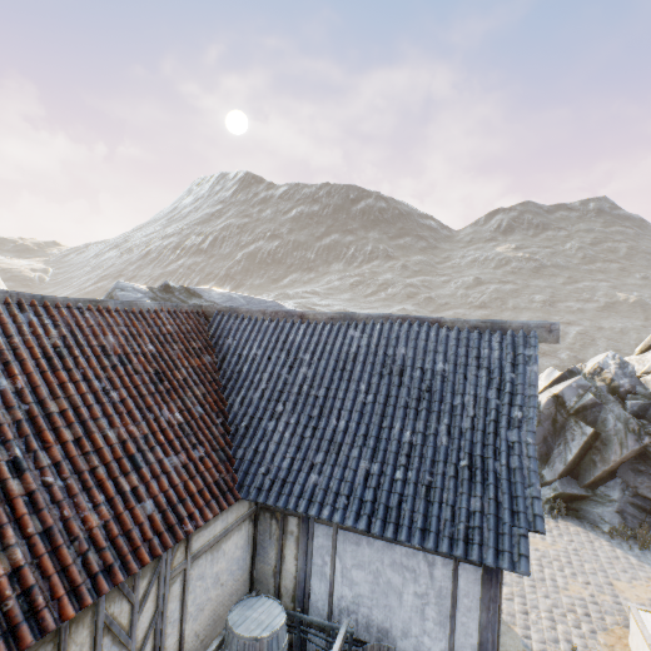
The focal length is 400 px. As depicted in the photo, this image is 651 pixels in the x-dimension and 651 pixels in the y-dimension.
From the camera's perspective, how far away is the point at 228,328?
30.6 feet

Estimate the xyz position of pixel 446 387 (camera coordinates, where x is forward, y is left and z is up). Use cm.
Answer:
(699, -211, -107)

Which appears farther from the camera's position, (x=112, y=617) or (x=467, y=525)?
(x=467, y=525)

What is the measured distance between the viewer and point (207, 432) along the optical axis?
711cm

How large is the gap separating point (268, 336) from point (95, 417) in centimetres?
384

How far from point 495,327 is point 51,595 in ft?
23.6

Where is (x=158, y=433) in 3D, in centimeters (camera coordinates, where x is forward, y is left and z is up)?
(630, 256, -165)

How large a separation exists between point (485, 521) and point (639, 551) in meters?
9.41

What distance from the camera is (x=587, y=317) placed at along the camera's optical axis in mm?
58092

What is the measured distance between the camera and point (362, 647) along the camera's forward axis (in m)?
6.22

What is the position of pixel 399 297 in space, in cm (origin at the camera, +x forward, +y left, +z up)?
(6853, -1291, 491)

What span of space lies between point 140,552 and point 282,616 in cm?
295

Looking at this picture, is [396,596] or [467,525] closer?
[467,525]

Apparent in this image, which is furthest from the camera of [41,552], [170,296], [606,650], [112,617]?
[170,296]

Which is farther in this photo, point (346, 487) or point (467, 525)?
point (346, 487)

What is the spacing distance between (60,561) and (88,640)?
944 millimetres

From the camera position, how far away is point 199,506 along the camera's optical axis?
5.98 meters

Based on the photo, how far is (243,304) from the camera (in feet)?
84.8

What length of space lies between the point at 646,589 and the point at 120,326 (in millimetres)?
13163

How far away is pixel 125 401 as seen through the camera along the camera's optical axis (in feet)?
20.6

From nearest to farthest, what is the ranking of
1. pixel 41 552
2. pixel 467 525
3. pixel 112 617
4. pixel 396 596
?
pixel 41 552, pixel 112 617, pixel 467 525, pixel 396 596

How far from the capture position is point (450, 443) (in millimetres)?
6373

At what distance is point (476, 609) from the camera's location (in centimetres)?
619
